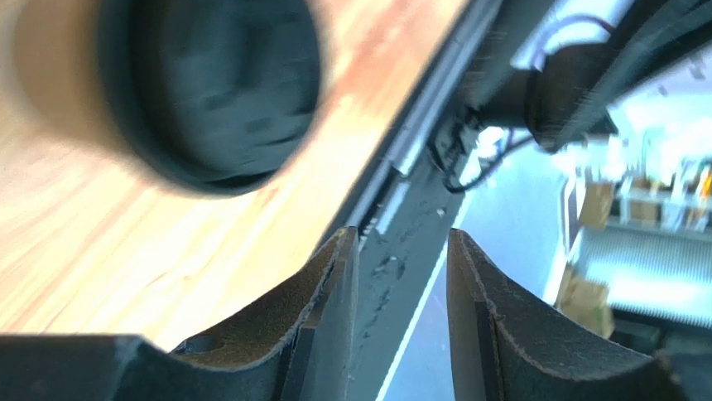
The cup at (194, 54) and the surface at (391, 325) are 35cm apart.
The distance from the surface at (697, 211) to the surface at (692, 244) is 28cm.
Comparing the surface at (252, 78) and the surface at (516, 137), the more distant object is the surface at (516, 137).
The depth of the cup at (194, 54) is 15cm.
